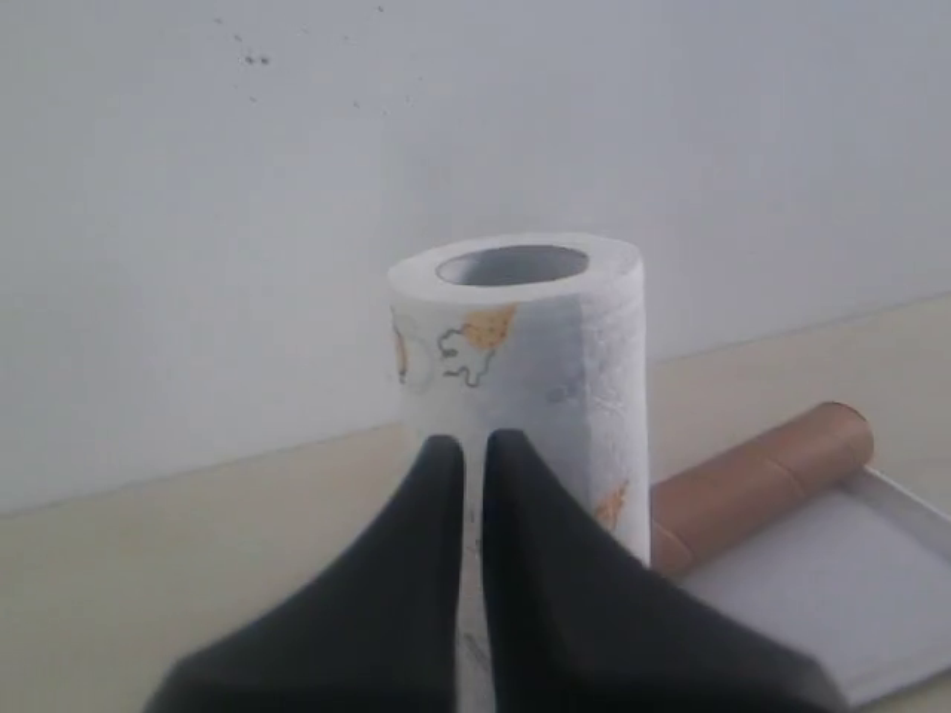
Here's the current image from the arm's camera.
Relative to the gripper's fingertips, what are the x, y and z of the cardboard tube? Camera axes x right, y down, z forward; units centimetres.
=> (15.1, 7.4, 32.6)
